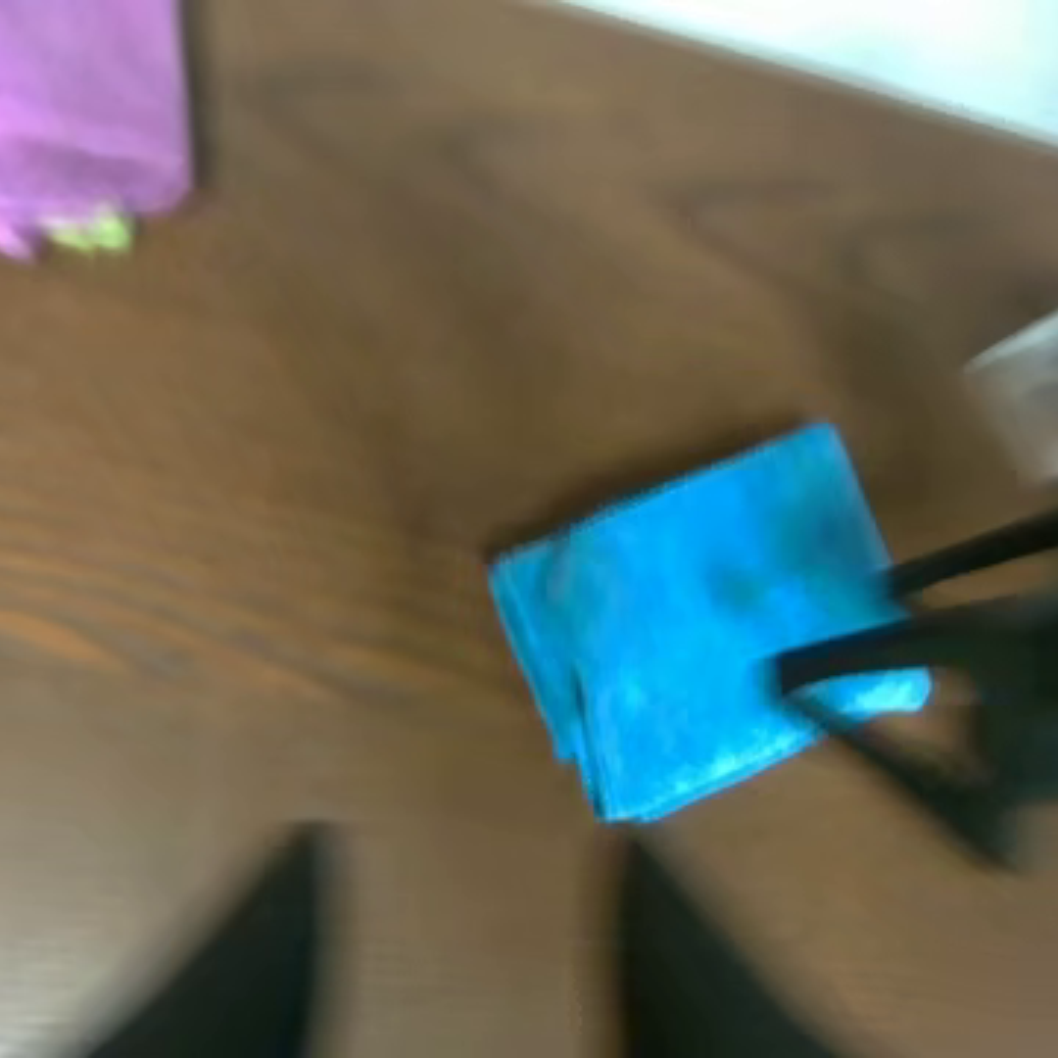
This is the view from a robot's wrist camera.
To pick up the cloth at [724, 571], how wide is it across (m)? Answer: 0.143
